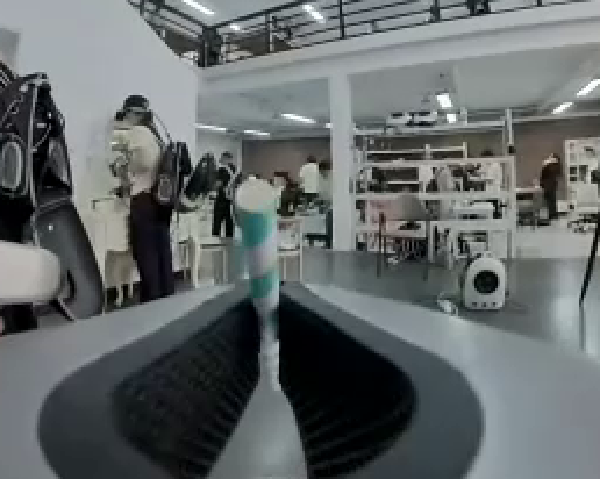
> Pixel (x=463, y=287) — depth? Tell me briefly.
Approximately 2.71m.
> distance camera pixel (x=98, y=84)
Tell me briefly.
About 2.28m from the camera.
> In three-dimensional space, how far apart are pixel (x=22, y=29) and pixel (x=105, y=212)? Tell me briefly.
1.42m
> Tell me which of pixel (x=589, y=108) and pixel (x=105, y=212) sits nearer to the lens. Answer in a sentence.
It's pixel (x=105, y=212).
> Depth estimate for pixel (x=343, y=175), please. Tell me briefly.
4.68m.
